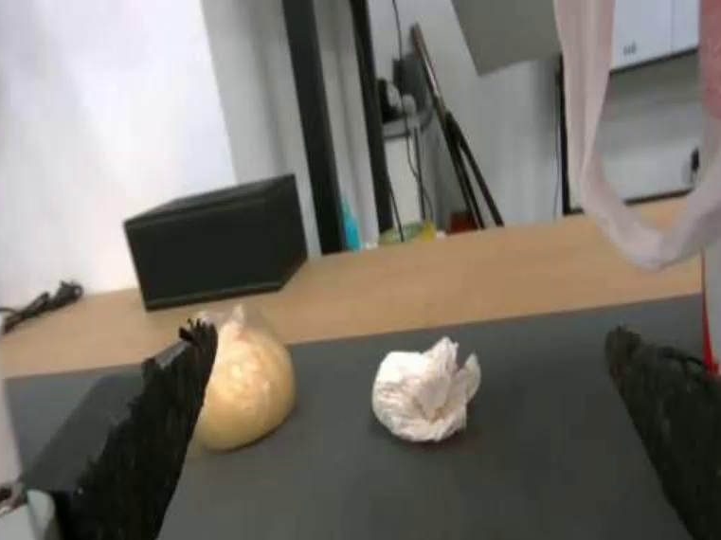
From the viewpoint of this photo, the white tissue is 27 centimeters away.
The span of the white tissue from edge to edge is 6 centimeters.
